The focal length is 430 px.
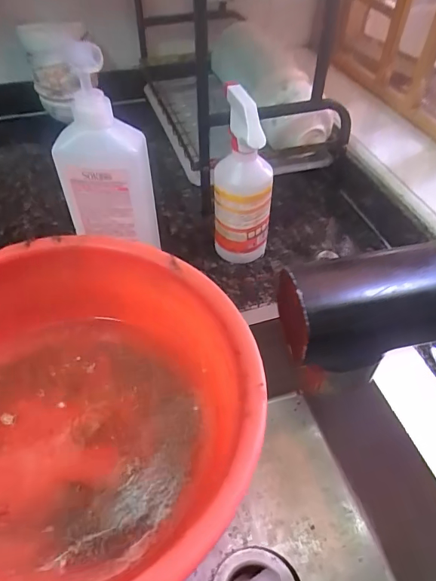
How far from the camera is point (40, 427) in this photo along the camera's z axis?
0.41 metres

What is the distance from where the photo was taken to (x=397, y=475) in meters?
0.61

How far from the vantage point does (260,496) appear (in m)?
0.58

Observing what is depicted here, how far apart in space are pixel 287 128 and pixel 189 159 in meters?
0.15

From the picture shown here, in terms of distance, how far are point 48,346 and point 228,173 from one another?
0.29 metres

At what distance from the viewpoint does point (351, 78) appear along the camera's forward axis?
82.9 cm

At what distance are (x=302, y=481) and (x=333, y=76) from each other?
71.5cm

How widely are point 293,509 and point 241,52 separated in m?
0.84

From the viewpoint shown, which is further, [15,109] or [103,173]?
[15,109]

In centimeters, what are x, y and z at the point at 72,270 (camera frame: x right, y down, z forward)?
(-15.4, -2.1, 45.6)

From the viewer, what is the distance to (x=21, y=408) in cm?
42.2

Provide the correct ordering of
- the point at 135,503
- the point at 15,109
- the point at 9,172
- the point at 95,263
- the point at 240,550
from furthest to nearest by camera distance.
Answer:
the point at 15,109
the point at 9,172
the point at 240,550
the point at 95,263
the point at 135,503

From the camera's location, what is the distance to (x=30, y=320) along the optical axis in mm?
464

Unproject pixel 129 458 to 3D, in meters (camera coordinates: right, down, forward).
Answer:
(-0.080, 0.152, 0.382)

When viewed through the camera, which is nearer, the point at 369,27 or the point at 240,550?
the point at 240,550

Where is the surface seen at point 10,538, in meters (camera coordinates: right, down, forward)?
(-0.170, 0.204, 0.348)

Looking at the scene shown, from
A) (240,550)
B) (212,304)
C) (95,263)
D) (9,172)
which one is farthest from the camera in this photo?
(9,172)

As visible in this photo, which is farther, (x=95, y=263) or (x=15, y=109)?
(x=15, y=109)

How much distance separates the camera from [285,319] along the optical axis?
1.733 ft

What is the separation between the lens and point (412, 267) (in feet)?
0.47

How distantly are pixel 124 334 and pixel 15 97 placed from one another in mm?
533

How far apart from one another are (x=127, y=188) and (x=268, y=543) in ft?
1.54

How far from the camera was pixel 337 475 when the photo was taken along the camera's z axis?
591 millimetres
